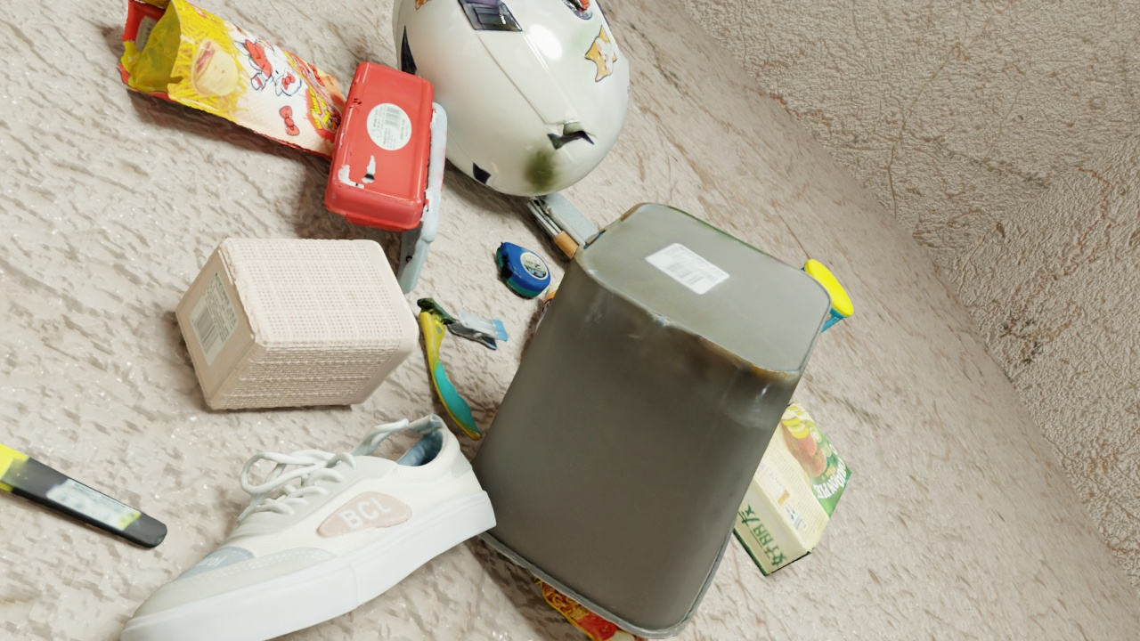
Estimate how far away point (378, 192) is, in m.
0.663
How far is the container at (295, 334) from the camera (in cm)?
52.1
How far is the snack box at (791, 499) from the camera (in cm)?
92.1
